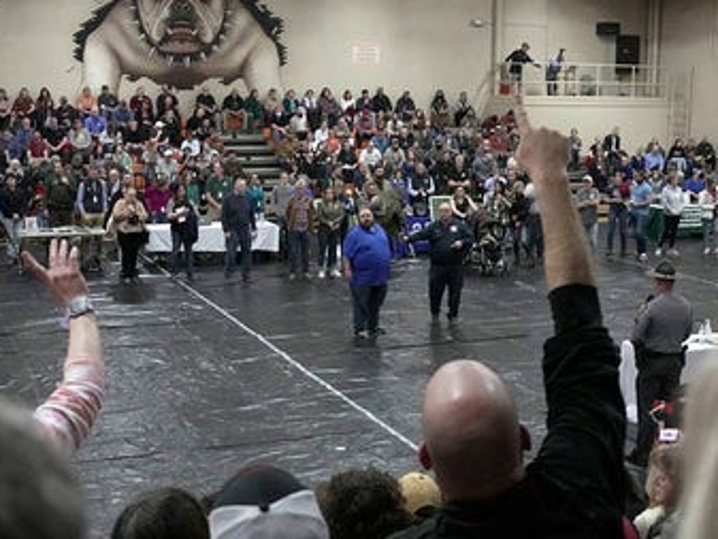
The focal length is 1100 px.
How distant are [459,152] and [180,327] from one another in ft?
42.6

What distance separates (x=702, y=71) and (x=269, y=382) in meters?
22.4

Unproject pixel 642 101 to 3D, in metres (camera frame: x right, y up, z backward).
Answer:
(7.84, 4.66, -30.25)

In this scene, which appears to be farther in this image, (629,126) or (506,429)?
(629,126)

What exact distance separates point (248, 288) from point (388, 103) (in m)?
13.1

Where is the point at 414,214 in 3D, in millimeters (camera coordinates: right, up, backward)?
(1123, 1123, -22252)

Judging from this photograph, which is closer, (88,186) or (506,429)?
(506,429)

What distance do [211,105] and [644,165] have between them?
10.4m

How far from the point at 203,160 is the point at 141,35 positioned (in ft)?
19.5

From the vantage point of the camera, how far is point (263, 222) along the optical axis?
18.7m

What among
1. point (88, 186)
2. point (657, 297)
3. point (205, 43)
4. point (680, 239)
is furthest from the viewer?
point (205, 43)

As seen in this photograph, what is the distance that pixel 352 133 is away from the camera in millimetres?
26243

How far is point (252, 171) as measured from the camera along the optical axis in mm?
25326

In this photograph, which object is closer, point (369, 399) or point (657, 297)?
point (657, 297)

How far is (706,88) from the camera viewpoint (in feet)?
96.9

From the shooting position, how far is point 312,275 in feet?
57.3

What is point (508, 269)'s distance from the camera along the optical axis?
18073mm

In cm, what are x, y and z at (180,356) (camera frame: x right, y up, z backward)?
(-193, -94, -1192)

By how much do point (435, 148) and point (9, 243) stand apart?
428 inches

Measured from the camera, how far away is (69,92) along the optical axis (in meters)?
26.2

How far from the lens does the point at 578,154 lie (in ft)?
92.1

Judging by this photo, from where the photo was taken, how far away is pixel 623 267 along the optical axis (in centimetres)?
1829

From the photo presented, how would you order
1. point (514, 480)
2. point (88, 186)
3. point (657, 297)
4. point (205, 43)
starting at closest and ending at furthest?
point (514, 480)
point (657, 297)
point (88, 186)
point (205, 43)
